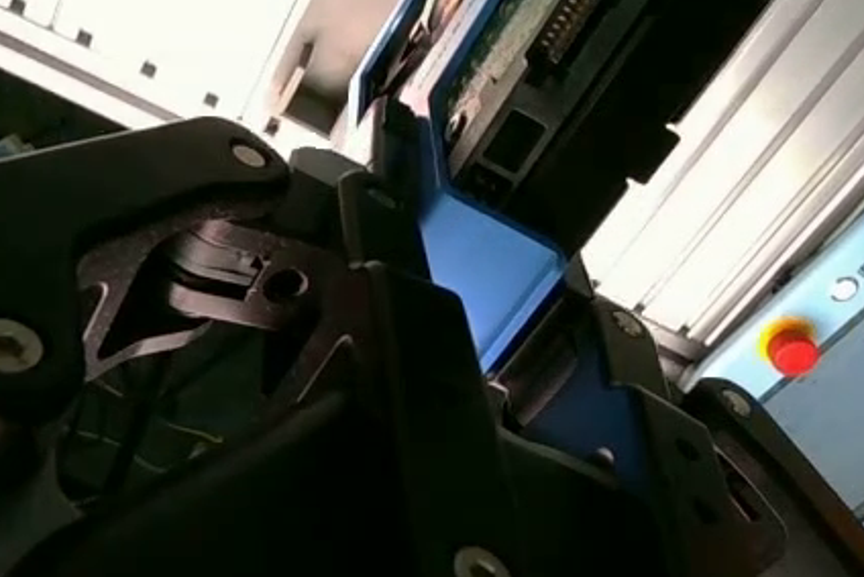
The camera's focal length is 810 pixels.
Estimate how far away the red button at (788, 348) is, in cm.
50.6
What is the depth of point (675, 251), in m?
0.539
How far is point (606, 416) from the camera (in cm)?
10.7
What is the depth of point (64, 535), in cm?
6.2
